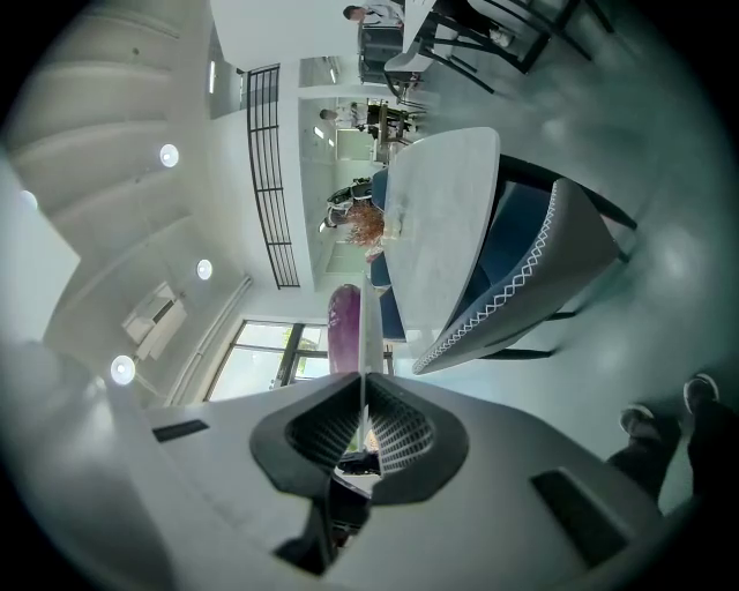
Depth reading at point <297, 337>?
a: 22.6 feet
b: 14.8 feet
b: 14.8 feet
What's the depth to point <460, 321>?
a: 0.5 feet
b: 0.9 feet
c: 1.4 feet
d: 0.3 feet
a: 0.5 feet
In terms of distance to the camera, which is greater: point <313, 333> or point <337, 233>?
a: point <337, 233>
b: point <313, 333>
a: point <337, 233>
Point <253, 252> or point <475, 178>: which one is nearer the camera?
a: point <475, 178>
b: point <253, 252>
a: point <475, 178>
How far does the camera sit from point <268, 298>?
a: 10.9 feet
b: 16.8 feet
b: 16.8 feet
